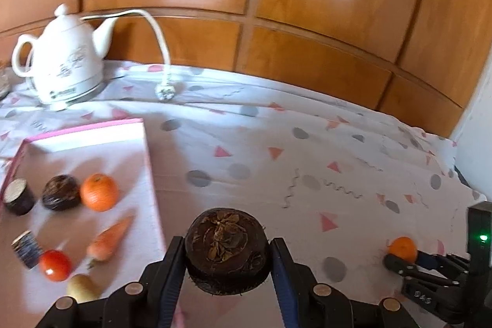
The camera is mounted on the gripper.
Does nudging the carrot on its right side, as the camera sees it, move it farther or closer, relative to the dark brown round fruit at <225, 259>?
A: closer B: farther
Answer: B: farther
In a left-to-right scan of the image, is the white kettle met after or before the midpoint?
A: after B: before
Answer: B: before
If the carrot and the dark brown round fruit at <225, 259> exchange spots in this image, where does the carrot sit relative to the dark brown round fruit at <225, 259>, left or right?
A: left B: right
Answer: B: right
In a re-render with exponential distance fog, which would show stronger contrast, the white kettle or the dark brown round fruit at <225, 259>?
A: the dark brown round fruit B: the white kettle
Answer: A: the dark brown round fruit
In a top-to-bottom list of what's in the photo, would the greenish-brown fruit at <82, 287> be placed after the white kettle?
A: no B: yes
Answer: B: yes
